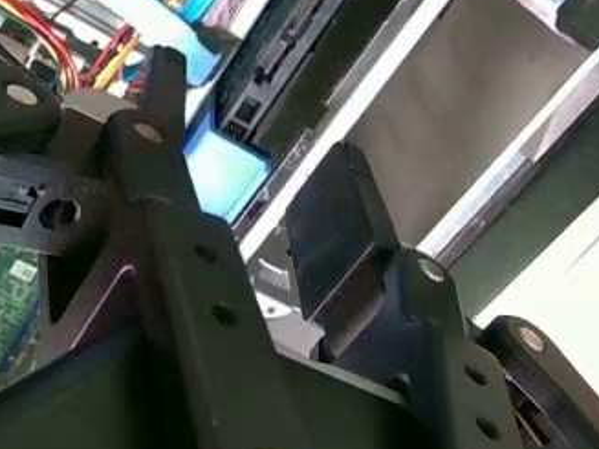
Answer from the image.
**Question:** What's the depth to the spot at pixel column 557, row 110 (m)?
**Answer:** 0.197 m

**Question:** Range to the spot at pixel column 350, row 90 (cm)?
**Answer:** 20.4 cm

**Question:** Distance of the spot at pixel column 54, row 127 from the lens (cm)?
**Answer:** 10.5 cm

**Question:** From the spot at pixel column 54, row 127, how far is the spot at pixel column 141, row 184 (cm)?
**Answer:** 1.8 cm

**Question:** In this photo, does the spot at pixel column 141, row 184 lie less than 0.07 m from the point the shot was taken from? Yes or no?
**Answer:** no

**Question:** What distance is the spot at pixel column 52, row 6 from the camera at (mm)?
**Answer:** 328 mm

